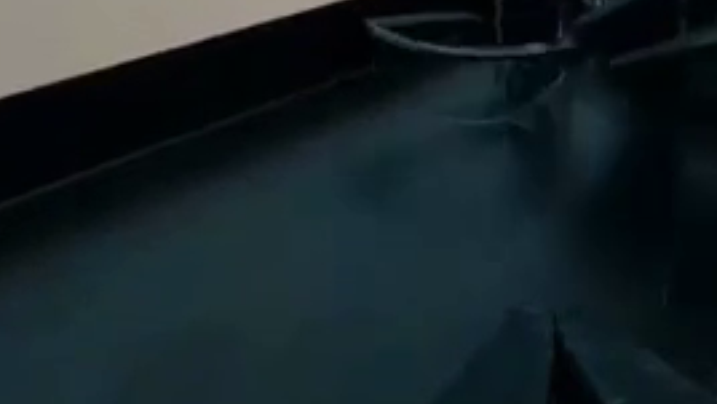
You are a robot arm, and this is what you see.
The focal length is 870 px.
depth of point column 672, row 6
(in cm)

Approx. 37.2 centimetres

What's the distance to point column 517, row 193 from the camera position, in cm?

Approx. 34.5 centimetres

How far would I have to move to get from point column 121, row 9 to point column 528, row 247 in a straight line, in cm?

Approx. 110.9 centimetres

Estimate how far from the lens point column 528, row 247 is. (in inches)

Approx. 12.5 inches

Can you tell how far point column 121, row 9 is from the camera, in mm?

Approx. 1307 millimetres

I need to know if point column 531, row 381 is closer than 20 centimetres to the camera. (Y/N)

Y

